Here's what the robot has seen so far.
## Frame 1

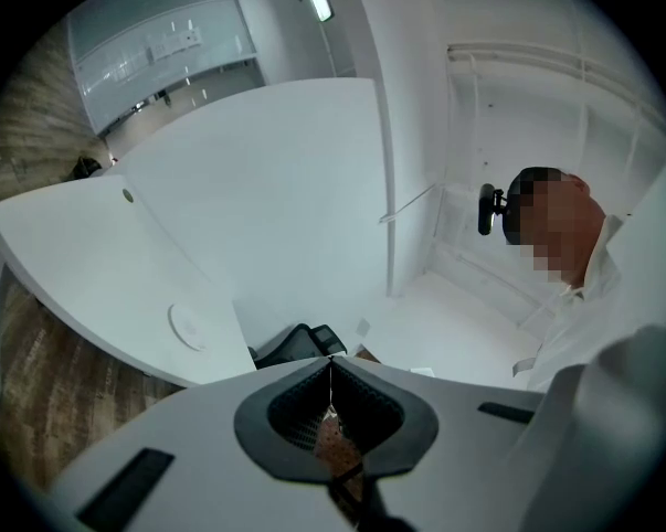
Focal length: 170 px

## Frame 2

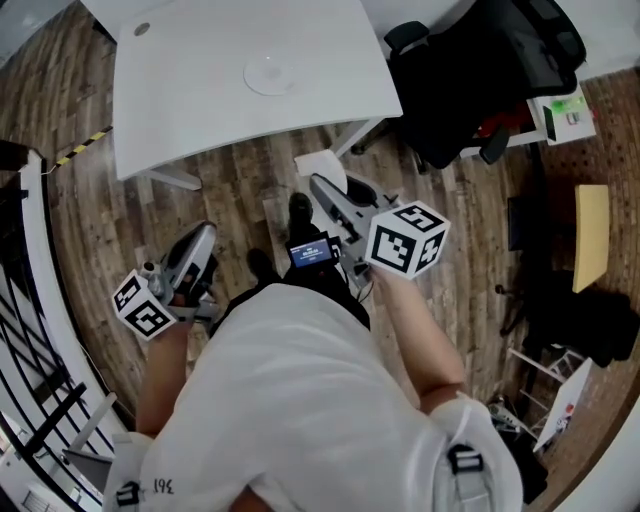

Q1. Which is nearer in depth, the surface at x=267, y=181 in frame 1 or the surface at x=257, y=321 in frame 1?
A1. the surface at x=267, y=181 in frame 1

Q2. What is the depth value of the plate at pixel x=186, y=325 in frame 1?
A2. approx. 0.358 m

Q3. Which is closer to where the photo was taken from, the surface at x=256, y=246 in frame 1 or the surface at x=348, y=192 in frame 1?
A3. the surface at x=256, y=246 in frame 1

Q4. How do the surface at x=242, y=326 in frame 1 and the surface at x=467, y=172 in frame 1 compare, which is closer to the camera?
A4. the surface at x=242, y=326 in frame 1

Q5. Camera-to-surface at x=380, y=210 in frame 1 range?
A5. approx. 1.336 m

